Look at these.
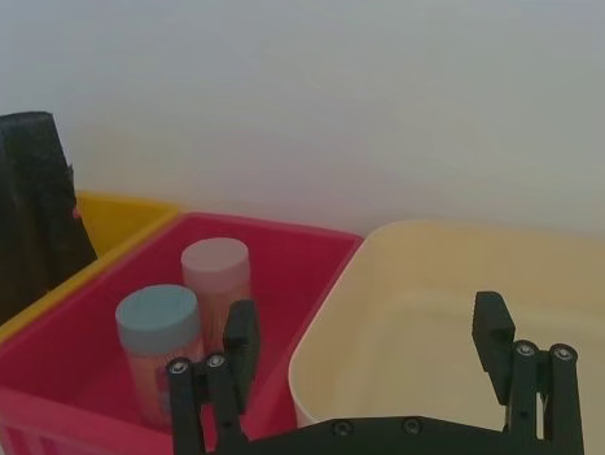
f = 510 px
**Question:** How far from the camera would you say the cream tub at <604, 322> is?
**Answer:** ~41.6 centimetres.

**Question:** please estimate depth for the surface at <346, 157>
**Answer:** ~47.6 centimetres.

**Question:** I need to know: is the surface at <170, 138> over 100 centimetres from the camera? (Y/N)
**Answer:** N.

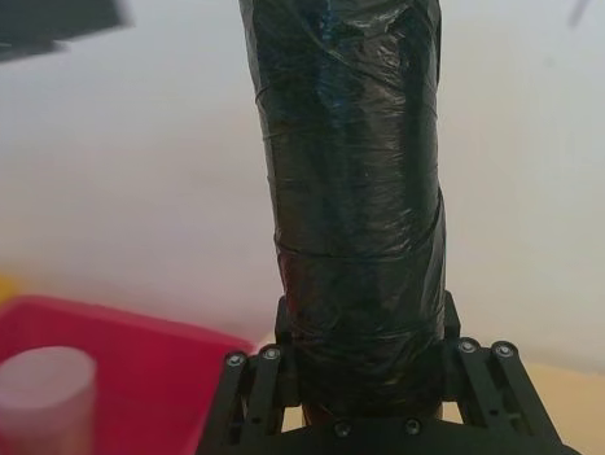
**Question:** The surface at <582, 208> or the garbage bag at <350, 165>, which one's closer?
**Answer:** The garbage bag at <350, 165>.

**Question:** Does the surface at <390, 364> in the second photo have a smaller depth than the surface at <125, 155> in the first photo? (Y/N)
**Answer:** Y.

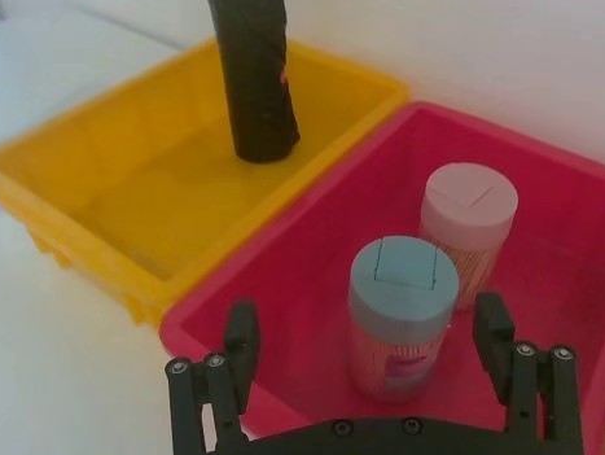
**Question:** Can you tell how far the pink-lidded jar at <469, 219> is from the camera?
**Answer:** ~25.4 centimetres.

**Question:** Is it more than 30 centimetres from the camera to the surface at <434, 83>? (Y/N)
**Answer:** Y.

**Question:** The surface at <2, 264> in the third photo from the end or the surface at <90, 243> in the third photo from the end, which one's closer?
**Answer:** The surface at <2, 264> in the third photo from the end.

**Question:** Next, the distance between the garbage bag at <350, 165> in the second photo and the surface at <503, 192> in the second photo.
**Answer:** ~26.8 centimetres.

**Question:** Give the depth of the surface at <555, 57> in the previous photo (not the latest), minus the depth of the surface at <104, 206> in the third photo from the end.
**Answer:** -21.8 centimetres.

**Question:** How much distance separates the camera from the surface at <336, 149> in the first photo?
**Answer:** ~47.7 centimetres.

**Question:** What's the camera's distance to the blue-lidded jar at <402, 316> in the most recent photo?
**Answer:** ~21.5 centimetres.

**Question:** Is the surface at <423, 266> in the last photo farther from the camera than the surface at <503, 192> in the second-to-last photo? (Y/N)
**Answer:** N.

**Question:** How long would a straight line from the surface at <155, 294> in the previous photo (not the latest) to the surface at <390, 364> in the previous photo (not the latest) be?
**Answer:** ~32.7 centimetres.

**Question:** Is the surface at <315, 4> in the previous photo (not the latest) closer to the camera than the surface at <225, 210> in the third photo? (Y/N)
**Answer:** Y.

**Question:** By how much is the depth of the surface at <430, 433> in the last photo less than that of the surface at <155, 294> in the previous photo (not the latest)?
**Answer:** 32.3 centimetres.

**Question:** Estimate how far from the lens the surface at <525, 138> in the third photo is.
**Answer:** ~31.9 centimetres.

